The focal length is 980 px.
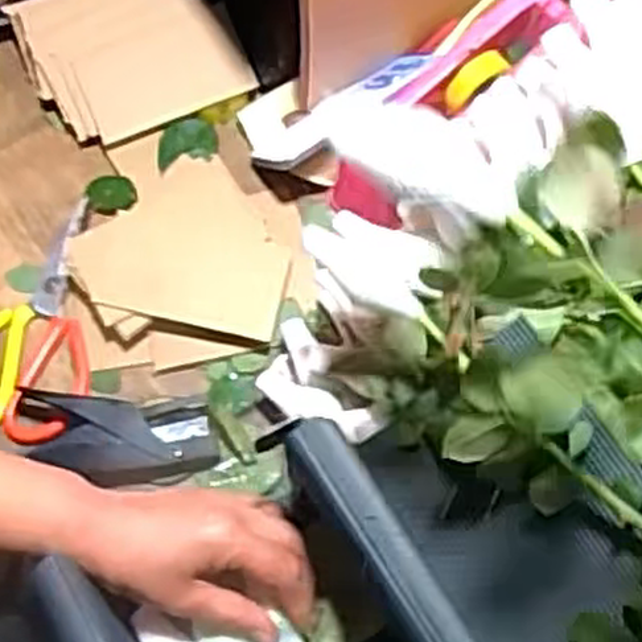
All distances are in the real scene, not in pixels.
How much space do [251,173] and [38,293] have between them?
0.663 feet

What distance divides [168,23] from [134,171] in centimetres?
13.3

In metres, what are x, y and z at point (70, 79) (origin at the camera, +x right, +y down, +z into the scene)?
(-0.218, -0.207, 0.850)

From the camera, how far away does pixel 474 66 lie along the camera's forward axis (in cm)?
75.7

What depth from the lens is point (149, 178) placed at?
80.9 cm

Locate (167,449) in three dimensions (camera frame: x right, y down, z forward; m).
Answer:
(-0.111, 0.093, 0.692)

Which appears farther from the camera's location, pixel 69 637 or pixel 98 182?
pixel 98 182

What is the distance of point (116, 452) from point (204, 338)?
11.4cm

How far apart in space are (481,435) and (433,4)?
1.522ft

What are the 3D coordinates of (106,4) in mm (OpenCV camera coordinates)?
(-188, -273, 861)

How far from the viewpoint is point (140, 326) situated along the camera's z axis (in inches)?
29.27

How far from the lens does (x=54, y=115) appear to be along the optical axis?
84.1cm

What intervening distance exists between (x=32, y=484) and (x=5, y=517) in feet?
0.087

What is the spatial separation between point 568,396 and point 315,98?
46.0cm

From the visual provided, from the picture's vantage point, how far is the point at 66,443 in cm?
69.5

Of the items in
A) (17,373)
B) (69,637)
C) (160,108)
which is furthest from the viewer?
(160,108)

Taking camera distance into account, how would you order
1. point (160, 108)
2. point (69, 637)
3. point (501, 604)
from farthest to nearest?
1. point (160, 108)
2. point (501, 604)
3. point (69, 637)

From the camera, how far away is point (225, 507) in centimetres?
55.8

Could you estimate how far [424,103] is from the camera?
0.772 meters

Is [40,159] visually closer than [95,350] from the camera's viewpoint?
No

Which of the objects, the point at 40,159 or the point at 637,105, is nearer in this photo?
the point at 637,105

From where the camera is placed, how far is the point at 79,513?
0.538m

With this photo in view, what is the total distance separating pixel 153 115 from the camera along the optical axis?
0.827m
